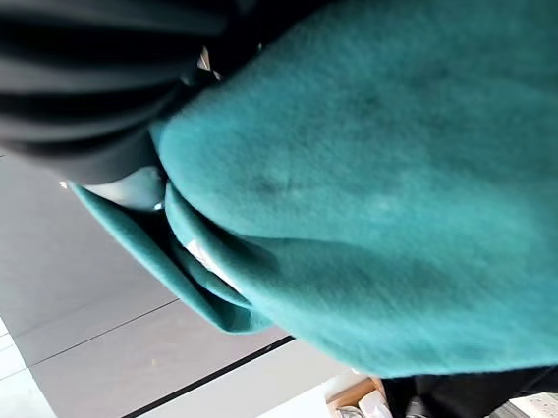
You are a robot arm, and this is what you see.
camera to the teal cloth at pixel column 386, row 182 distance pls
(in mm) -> ~51mm
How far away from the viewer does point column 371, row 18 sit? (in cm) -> ~4.7cm
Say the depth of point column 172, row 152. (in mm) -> ~62mm
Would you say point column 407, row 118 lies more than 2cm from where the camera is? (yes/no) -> yes
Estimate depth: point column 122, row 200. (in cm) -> ~7.5cm
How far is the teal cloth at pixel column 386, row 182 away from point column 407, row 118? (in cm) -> ~1.1cm
